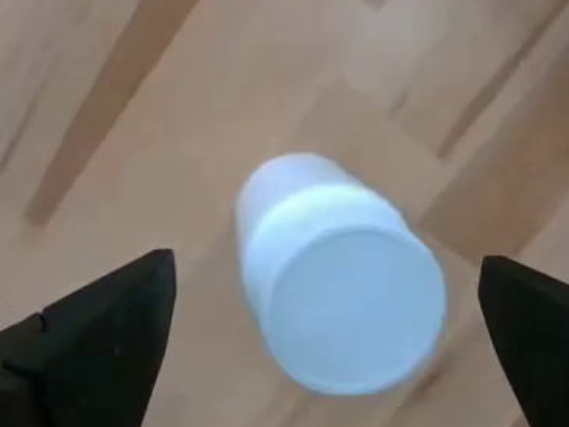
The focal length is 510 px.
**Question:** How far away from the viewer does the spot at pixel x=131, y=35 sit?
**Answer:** Around 14.2 centimetres

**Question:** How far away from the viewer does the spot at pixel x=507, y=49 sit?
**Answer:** Around 15.6 centimetres

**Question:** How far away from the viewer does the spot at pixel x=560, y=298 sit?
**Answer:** Around 8.3 centimetres

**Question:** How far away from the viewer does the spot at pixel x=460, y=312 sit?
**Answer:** Around 17.7 centimetres

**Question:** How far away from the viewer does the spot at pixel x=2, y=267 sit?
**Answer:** Around 15.4 centimetres

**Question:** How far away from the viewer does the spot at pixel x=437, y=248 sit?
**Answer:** Around 17.0 centimetres

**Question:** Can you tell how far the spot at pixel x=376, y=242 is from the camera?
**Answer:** Around 9.1 centimetres

